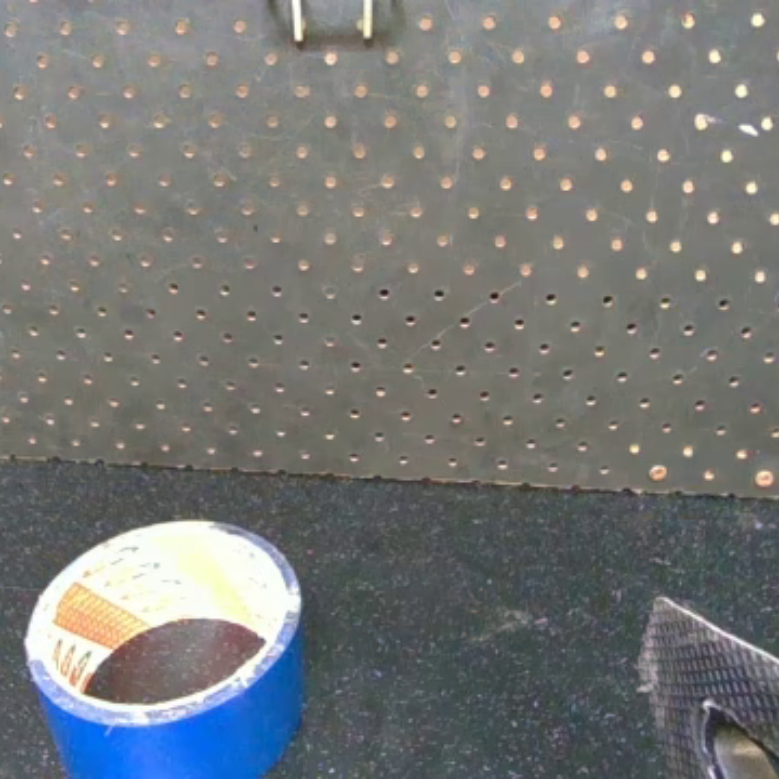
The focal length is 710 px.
Up or down in my own frame, to aim at the tape roll at (165,628)?
=> down
left or right of the jaws: the tape roll at (165,628)
=> left
How far is it, along the gripper's heading, from the fingertips to the tape roll at (165,628)? Measure in cm.
=> 13.7 cm
I want to know the distance between the gripper fingertips and the pegboard at (555,241). Measure in cm.
=> 25.9 cm
